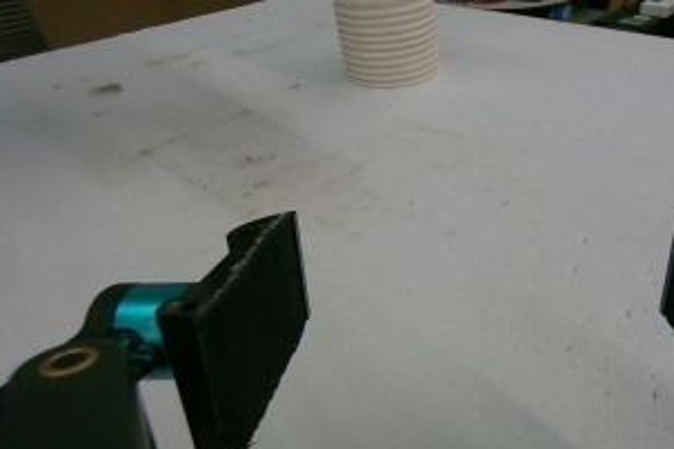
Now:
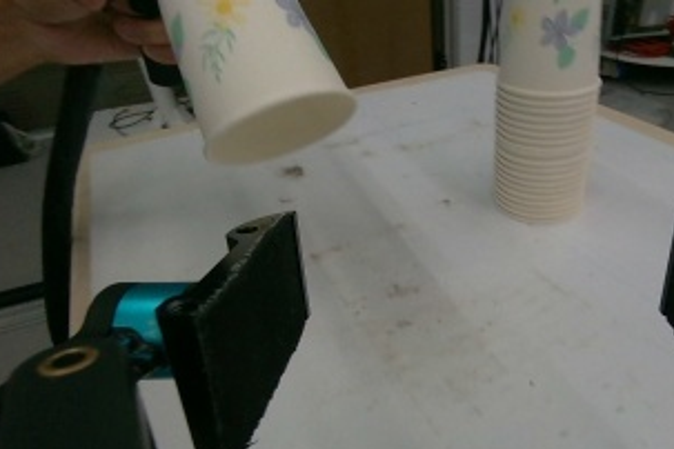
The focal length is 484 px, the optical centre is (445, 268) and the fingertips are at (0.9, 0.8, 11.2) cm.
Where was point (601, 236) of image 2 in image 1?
[463, 87]
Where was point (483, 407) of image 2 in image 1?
[362, 231]
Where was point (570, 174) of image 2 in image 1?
[423, 48]
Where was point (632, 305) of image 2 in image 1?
[504, 127]
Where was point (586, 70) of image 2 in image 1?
out of view
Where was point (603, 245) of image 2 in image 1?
[467, 92]
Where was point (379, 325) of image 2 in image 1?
[232, 192]
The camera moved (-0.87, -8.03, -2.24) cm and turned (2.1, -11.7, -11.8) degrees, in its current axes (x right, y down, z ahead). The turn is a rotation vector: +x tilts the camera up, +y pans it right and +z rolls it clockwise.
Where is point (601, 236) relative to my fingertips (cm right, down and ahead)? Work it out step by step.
Same point in image 1: (463, 87)
Lens distortion: small
Corrected for the turn = (463, 87) rotated by (-2.1, 11.7, 11.8) degrees = (599, 119)
Parallax in y = 119 − 236 = -117 px
Pixels from centre = 119 − 268 = -149 px
Depth = (focal length × move down − pixels from centre × move ahead) / parallax = (484 × (-8.03) − (-149) × (-2.24)) / (-117) = (-3886.52 − 333.76) / (-117) = -4220.28 / (-117) = 36.1 cm
Right of the camera = (x − centre x) × depth / focal length = (601 − 445) × 36.1 / 484 = 11.6 cm
Down from the camera = (y − centre y) × depth / focal length = (236 − 268) × 36.1 / 484 = -2.4 cm
From the fingertips = (right, down, depth) − fingertips = (11.6, -2.4, 36.1) − (0.9, 0.8, 11.2) = (10.7, -3.2, 24.9) cm
Between the fingers? no
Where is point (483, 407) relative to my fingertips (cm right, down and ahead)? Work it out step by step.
Same point in image 1: (362, 231)
Lens distortion: small
Corrected for the turn = (362, 231) rotated by (-2.1, 11.7, 11.8) degrees = (468, 243)
Parallax in y = 243 − 407 = -164 px
Pixels from centre = 243 − 268 = -25 px
Depth = (focal length × move down − pixels from centre × move ahead) / parallax = (484 × (-8.03) − (-25) × (-2.24)) / (-164) = (-3886.52 − 56) / (-164) = -3942.52 / (-164) = 24.0 cm
Right of the camera = (x − centre x) × depth / focal length = (483 − 445) × 24.0 / 484 = 1.9 cm
Down from the camera = (y − centre y) × depth / focal length = (407 − 268) × 24.0 / 484 = 6.9 cm
From the fingertips = (right, down, depth) − fingertips = (1.9, 6.9, 24.0) − (0.9, 0.8, 11.2) = (1.0, 6.1, 12.8) cm
Between the fingers? no
